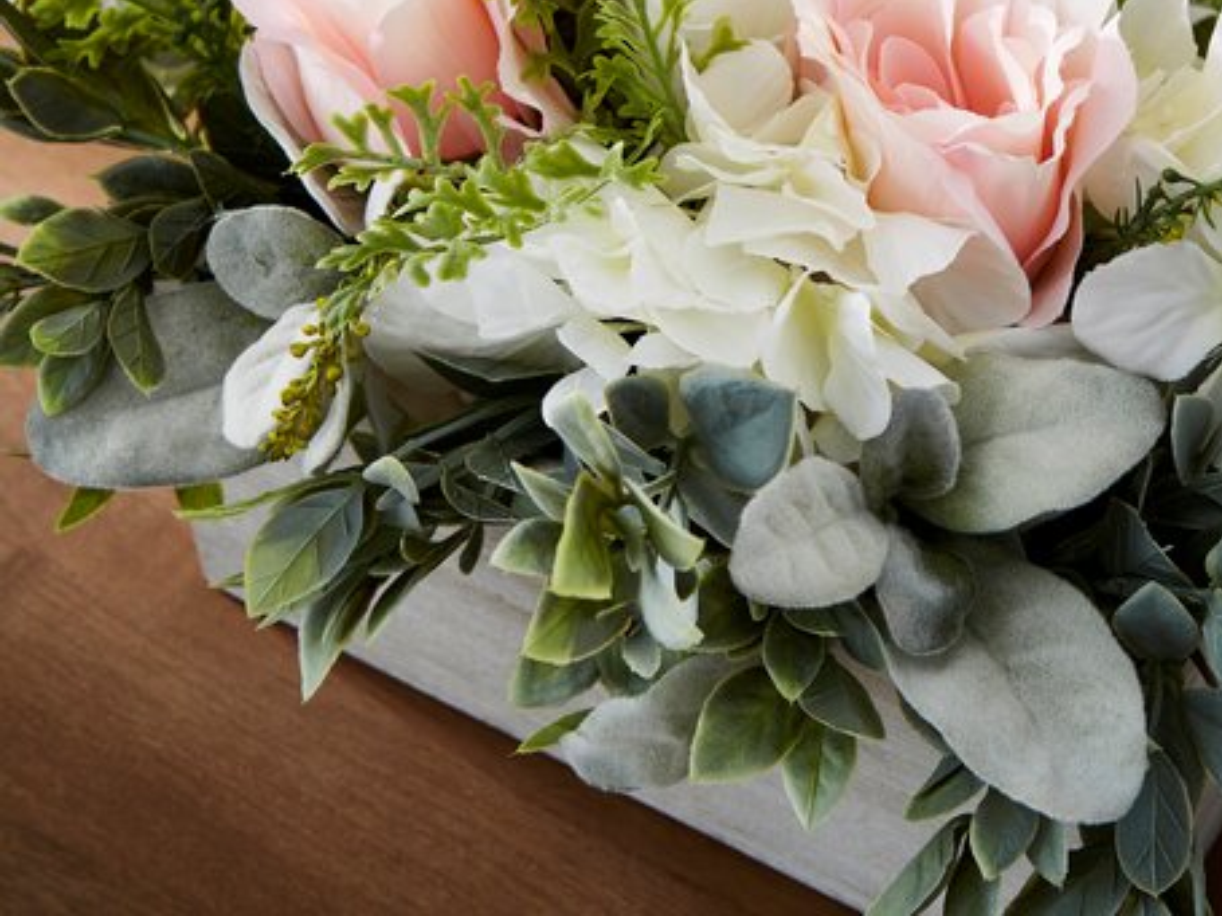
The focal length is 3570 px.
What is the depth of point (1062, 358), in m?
0.893
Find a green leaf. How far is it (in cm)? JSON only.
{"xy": [1035, 697], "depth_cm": 85.6}
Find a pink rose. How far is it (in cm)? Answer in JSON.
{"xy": [970, 92], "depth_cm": 89.7}
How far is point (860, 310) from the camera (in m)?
0.866
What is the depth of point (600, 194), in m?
0.883
